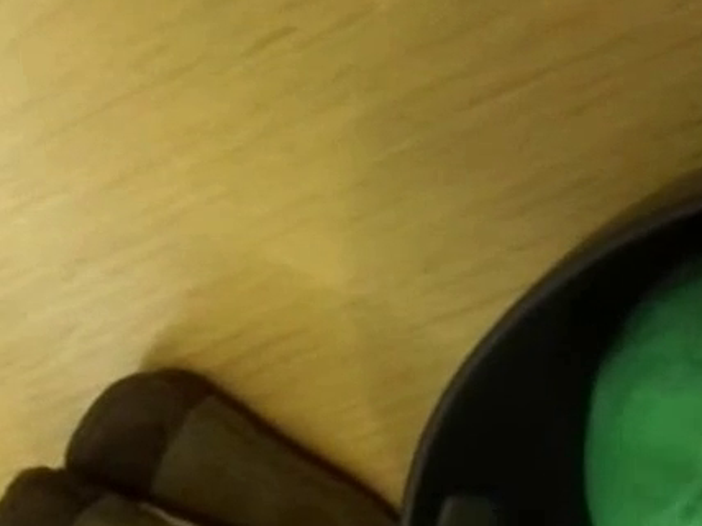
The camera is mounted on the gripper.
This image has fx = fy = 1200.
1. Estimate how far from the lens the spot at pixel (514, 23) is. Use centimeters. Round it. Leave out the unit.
22
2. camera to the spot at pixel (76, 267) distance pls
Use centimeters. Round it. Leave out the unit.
28
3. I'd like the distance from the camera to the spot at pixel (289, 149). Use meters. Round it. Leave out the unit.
0.25
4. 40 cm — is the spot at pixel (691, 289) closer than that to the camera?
yep
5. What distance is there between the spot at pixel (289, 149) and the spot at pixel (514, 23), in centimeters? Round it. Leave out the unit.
5
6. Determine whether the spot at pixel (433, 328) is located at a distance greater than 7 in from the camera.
yep
